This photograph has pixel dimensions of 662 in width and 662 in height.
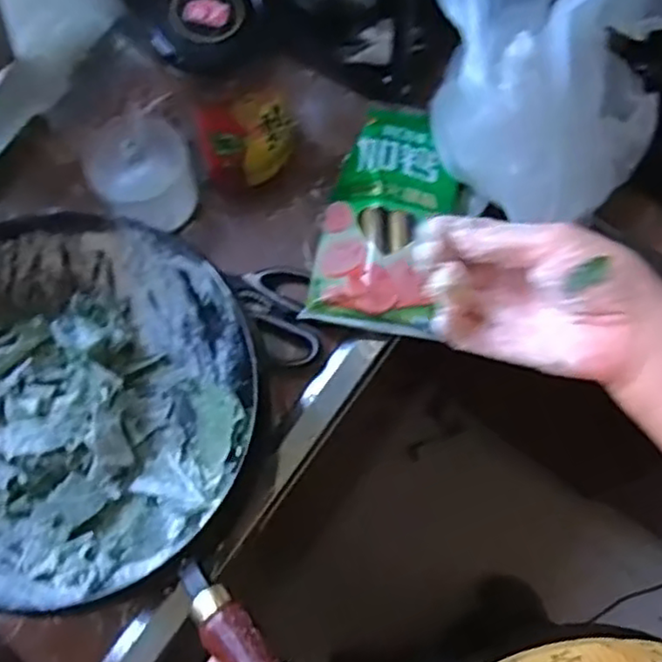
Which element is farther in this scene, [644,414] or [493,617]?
[493,617]

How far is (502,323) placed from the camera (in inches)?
14.53

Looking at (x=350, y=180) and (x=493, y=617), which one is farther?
(x=493, y=617)

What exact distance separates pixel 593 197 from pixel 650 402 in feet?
0.928

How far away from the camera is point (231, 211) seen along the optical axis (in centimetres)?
61.8

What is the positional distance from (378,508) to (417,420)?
0.187 m

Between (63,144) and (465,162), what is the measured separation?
354 mm

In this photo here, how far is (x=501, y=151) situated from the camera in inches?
19.82

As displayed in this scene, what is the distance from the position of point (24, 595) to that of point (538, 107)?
49.6 centimetres

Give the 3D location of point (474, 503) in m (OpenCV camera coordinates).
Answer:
(0.279, 0.335, 1.274)

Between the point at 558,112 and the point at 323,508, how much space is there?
3.101 feet

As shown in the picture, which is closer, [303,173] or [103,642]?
[103,642]

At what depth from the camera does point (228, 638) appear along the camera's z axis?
0.370m

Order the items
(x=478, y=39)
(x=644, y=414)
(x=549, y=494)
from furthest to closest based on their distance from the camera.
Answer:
(x=549, y=494)
(x=478, y=39)
(x=644, y=414)

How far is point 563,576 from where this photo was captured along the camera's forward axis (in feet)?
3.848

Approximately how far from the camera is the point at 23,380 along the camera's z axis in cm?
52.0

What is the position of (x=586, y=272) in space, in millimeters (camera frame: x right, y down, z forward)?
(122, -27, 323)

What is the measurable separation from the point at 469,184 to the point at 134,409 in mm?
336

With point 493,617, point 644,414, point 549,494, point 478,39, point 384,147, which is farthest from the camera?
point 549,494

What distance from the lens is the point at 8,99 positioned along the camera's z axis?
2.121 ft

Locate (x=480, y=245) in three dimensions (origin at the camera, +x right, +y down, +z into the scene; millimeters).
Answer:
(78, -43, 359)

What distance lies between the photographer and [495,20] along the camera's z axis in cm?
47.1

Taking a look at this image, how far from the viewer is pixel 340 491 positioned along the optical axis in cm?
130.3
